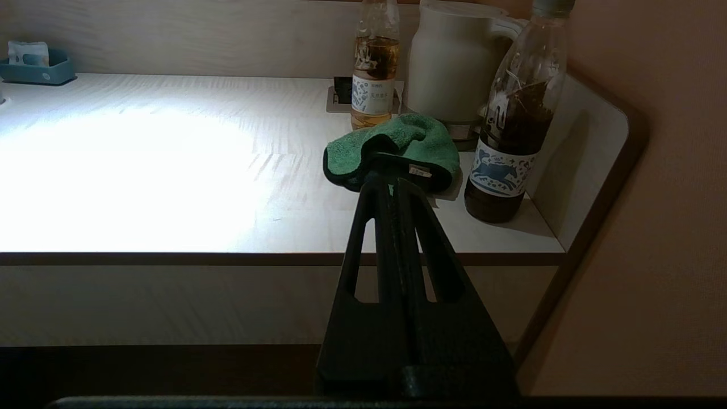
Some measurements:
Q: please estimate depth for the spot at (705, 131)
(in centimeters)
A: Relative to the camera, the spot at (705, 131) sits at a depth of 27 centimeters.
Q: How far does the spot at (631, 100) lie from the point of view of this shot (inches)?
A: Seen from the camera, the spot at (631, 100) lies at a depth of 13 inches.
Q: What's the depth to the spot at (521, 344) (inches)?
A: The spot at (521, 344) is at a depth of 20 inches.
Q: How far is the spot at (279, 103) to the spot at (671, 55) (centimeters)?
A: Going straight from the spot at (279, 103) to the spot at (671, 55) covers 57 centimeters.
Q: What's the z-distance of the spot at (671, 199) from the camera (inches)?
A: Relative to the camera, the spot at (671, 199) sits at a depth of 12 inches.
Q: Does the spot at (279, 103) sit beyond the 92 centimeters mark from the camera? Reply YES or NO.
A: NO
